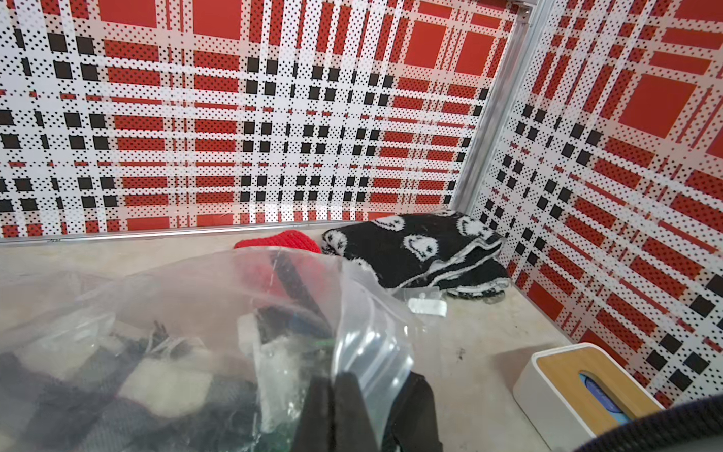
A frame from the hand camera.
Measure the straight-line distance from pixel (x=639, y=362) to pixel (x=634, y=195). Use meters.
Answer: Straight line: 0.242m.
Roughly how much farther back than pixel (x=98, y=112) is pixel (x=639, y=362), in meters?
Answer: I'd say 0.119m.
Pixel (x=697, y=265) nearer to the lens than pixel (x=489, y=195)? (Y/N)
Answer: Y
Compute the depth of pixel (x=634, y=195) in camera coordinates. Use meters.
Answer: 0.568m, roughly.
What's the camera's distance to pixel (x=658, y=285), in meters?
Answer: Approximately 0.554m.
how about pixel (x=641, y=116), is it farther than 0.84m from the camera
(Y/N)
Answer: N
